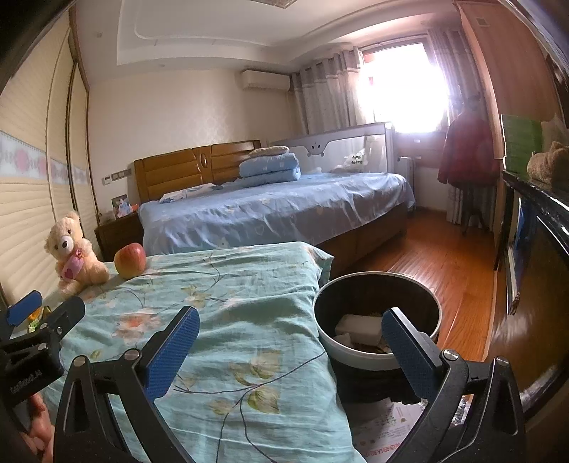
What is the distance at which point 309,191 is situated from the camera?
96.4 cm

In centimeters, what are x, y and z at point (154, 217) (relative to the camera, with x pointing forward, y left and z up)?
(91.0, 63.9, 12.8)

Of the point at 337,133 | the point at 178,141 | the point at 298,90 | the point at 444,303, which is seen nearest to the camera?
the point at 444,303

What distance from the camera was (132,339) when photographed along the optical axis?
0.240m

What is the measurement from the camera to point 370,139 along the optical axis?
1686 mm

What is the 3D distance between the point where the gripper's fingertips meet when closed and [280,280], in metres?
0.233

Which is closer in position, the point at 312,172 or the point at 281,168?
the point at 281,168

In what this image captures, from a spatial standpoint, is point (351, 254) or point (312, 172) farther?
point (312, 172)

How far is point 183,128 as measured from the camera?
7.252 feet

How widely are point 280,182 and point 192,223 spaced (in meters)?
1.283

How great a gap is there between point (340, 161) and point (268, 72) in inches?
76.46

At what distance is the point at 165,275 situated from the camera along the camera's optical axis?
429 mm

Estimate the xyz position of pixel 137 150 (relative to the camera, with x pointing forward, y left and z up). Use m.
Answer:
(1.914, 1.731, 1.079)

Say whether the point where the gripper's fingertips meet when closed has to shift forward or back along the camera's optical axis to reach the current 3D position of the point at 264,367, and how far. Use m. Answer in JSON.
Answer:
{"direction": "forward", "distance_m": 0.068}

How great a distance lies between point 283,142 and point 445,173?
1939 mm

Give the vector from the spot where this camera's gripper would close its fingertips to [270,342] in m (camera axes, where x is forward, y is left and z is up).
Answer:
(0.102, 0.021, -0.074)

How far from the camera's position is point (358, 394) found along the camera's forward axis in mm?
220

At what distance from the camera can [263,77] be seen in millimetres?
2501

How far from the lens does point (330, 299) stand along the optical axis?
1.174ft

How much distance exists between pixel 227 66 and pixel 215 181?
5.586 feet

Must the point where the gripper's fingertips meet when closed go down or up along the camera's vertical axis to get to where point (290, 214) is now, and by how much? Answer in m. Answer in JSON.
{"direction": "up", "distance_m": 0.149}

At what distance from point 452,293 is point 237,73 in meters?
3.502

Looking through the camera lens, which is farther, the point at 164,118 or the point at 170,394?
the point at 164,118

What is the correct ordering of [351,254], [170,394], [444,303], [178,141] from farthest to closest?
1. [178,141]
2. [351,254]
3. [444,303]
4. [170,394]

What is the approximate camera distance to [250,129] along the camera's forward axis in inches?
109.52

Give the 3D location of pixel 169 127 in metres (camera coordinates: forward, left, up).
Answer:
(2.094, 1.427, 1.412)

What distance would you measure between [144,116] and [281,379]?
288.7 cm
